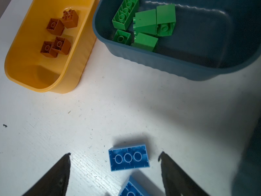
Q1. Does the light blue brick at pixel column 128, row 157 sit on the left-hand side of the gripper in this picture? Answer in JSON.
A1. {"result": false}

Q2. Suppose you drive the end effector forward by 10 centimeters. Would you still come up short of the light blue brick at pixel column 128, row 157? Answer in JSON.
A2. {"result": false}

